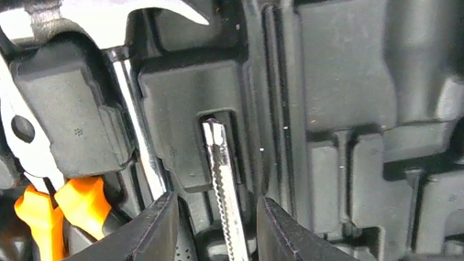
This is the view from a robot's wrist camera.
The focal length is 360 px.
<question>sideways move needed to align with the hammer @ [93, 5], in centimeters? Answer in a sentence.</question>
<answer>Compared with the fingertips, the hammer @ [93, 5] sits off to the side by 4.2 cm to the left.</answer>
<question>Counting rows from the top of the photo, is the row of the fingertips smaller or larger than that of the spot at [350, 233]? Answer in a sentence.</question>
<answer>The row number is smaller for the fingertips.</answer>
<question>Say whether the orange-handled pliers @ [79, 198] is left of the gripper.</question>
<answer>Yes.</answer>
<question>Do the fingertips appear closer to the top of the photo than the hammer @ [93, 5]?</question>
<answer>No.</answer>
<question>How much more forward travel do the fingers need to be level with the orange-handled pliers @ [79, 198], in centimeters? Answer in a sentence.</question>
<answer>In the pointing direction, the distance still to close between the jaws and the orange-handled pliers @ [79, 198] is 0.7 cm.</answer>
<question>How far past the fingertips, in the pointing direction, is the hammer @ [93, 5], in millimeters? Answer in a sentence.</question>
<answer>The forward distance from the fingertips along the tool axis to the hammer @ [93, 5] is 39 mm.</answer>
